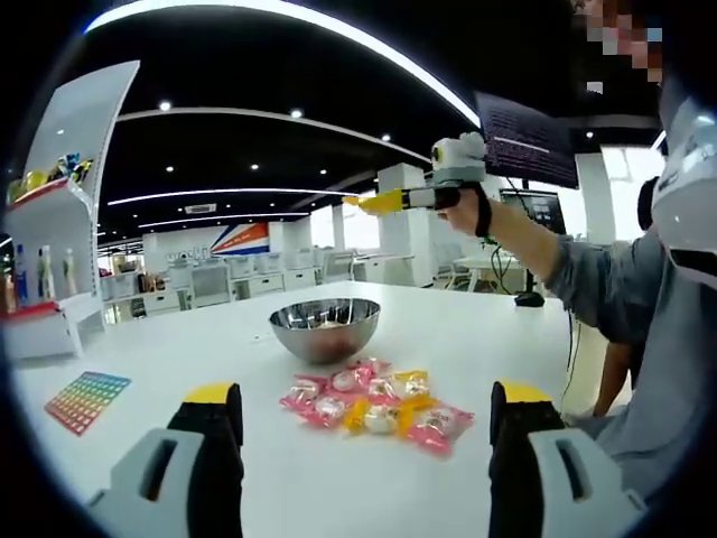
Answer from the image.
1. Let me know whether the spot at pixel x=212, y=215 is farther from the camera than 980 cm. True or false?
False
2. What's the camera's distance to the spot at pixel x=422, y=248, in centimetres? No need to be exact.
The estimated depth of the spot at pixel x=422, y=248 from the camera is 455 cm.
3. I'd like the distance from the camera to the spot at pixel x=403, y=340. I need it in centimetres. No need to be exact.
Along the camera's viewing axis, the spot at pixel x=403, y=340 is 48 cm out.
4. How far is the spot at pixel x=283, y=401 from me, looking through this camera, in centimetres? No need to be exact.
The z-distance from the camera to the spot at pixel x=283, y=401 is 26 cm.
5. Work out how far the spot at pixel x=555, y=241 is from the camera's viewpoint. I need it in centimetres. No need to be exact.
The camera sees the spot at pixel x=555, y=241 at a depth of 29 cm.
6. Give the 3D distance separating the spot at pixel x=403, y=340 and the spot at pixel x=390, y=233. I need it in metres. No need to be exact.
The real-world distance between the spot at pixel x=403, y=340 and the spot at pixel x=390, y=233 is approximately 4.33 m.
